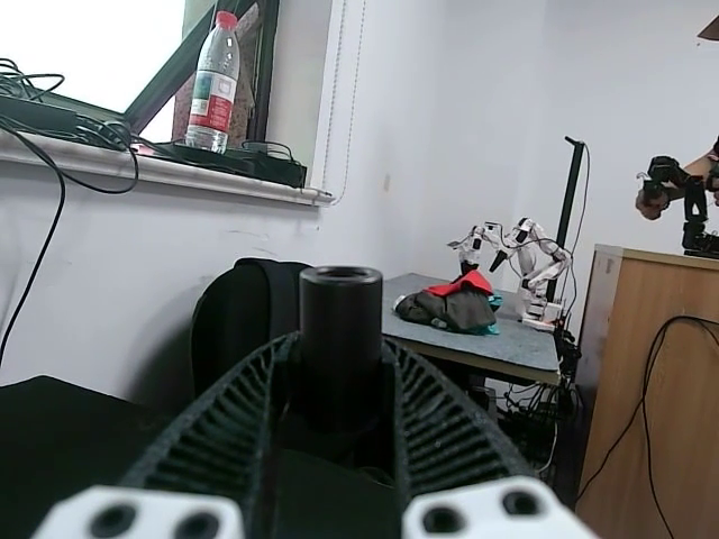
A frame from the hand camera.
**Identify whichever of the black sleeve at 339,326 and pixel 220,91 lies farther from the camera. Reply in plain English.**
Seen from the camera, of the black sleeve at 339,326 and pixel 220,91 the further one is pixel 220,91.

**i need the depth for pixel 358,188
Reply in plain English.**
From the viewpoint of this photo, pixel 358,188 is 142.2 cm away.

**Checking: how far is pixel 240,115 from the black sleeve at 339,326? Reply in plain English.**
The vector from pixel 240,115 to the black sleeve at 339,326 has a length of 110.1 cm.

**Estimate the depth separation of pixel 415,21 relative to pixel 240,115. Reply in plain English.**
Measured from the camera, pixel 415,21 sits behind pixel 240,115 by 57.1 cm.

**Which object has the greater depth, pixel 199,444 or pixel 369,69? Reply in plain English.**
Between pixel 199,444 and pixel 369,69, the greater distance from the camera belongs to pixel 369,69.

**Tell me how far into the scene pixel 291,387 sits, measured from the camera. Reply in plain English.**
The camera sees pixel 291,387 at a depth of 12.4 cm.

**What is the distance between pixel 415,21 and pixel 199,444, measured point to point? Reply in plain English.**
The distance from pixel 415,21 to pixel 199,444 is 182.6 cm.

